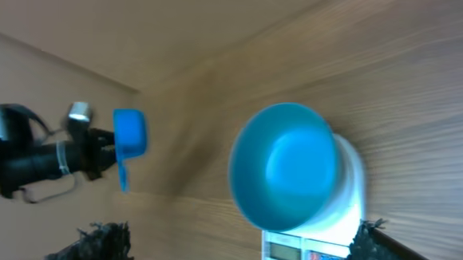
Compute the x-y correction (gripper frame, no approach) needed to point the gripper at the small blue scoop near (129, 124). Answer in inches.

7.2 inches left; 2.9 inches down

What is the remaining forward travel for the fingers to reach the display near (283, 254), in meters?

0.214 meters

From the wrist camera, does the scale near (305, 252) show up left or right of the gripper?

right

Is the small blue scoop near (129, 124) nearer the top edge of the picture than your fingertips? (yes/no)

yes

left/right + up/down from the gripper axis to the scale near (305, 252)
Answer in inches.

3.4 inches right; 8.8 inches down

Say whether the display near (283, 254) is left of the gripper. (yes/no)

no

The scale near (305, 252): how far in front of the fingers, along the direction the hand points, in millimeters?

198 millimeters

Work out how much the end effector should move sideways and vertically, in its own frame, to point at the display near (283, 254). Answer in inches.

2.3 inches right; 9.7 inches down

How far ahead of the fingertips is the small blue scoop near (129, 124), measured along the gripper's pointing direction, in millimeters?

313 millimeters

